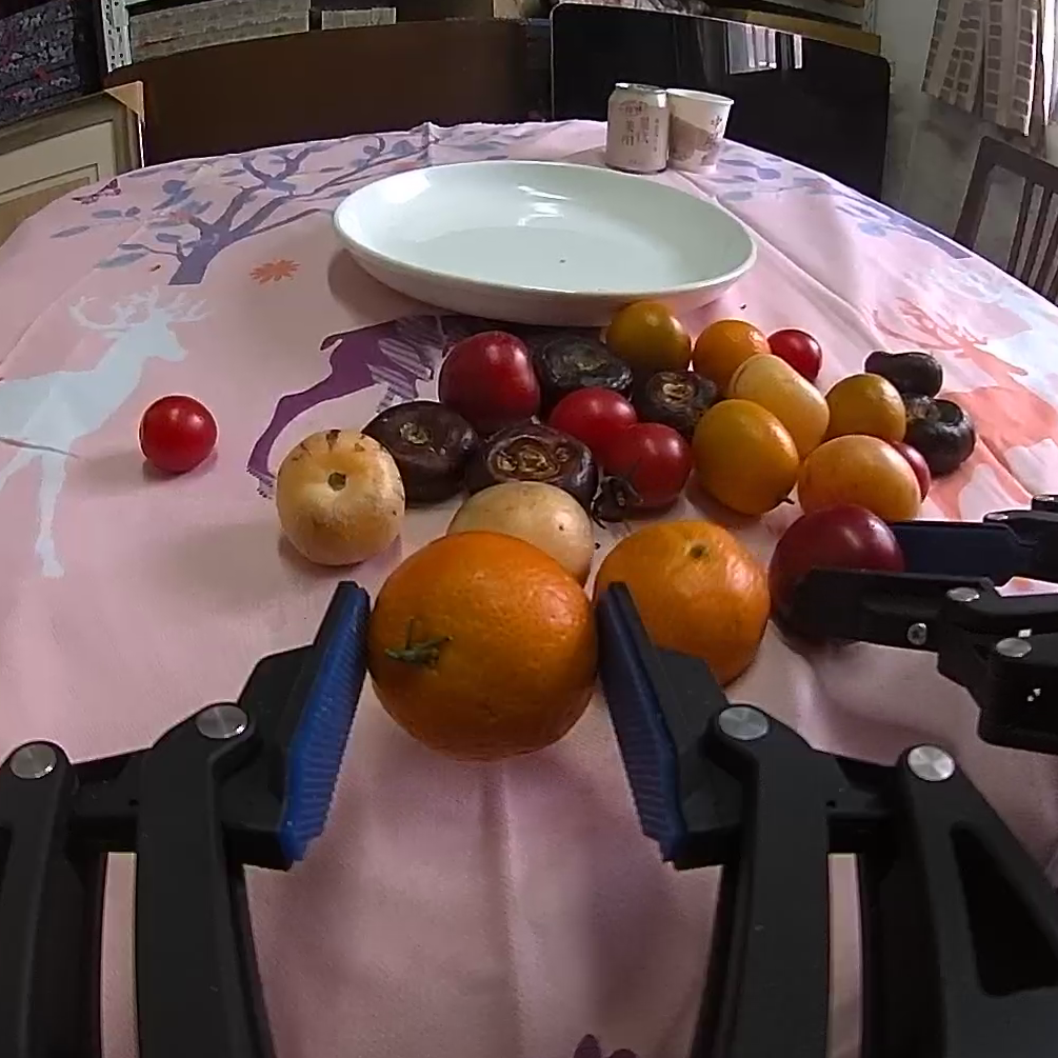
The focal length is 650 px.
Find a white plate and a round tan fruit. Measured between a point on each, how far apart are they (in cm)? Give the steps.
White plate: pixel (486, 239), depth ≈ 41.2 cm
Round tan fruit: pixel (340, 495), depth ≈ 18.5 cm
Gap across the image ≈ 15.5 cm
Depth gap = 41.2 − 18.5 = 22.7 cm
Straight-line distance = √(gap across the image² + depth gap²) = √(15.5² + 22.7²) = 27.5 cm
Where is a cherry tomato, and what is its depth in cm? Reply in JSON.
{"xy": [592, 415], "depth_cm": 22.7}
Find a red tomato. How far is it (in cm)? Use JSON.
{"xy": [176, 428], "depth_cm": 22.4}
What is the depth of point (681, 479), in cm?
20.8
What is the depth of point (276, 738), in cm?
7.5
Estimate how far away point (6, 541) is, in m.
0.189
